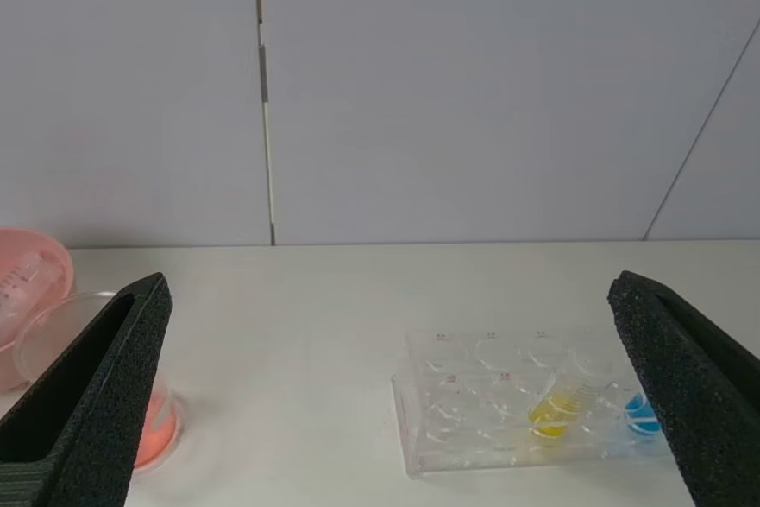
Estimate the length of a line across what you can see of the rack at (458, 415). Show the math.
Real size ~ 9.9 cm
Edge pixels: (522, 331), (533, 465)
Size in the image = sqrt((533 - 522)**2 + (465 - 331)**2) = 134 px
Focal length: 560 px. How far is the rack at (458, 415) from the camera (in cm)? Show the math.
Distance from the camera = focal length * real size / size in the image = 560 * 9.9 / 134 = 41.4 cm
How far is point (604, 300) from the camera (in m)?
0.535
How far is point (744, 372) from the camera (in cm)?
8.6
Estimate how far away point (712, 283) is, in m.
0.558
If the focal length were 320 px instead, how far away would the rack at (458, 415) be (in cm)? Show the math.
Distance from the camera = focal length * real size / size in the image = 320 * 9.9 / 134 = 23.6 cm
